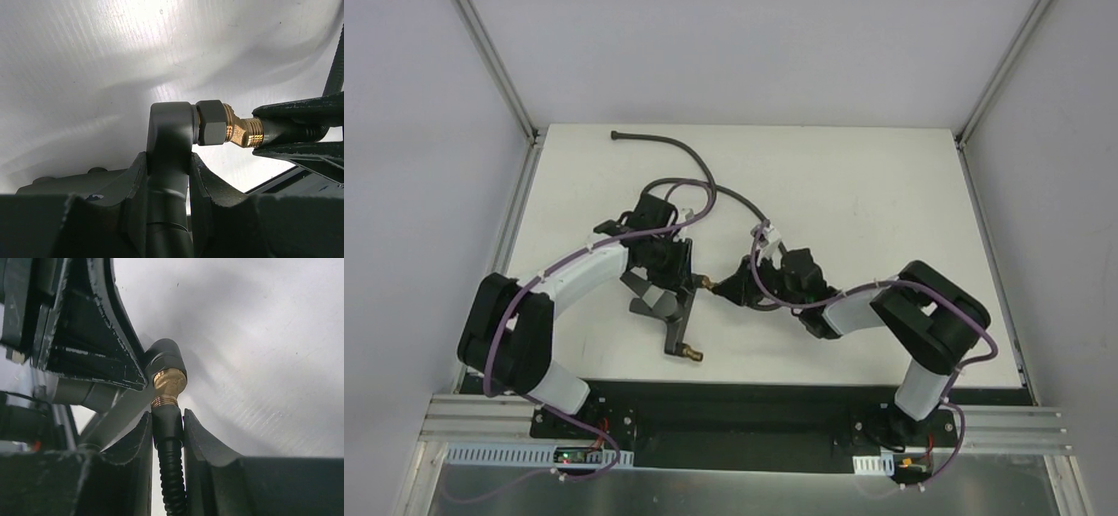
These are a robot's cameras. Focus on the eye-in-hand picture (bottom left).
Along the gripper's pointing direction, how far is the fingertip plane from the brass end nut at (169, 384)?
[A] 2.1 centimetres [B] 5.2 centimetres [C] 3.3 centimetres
A

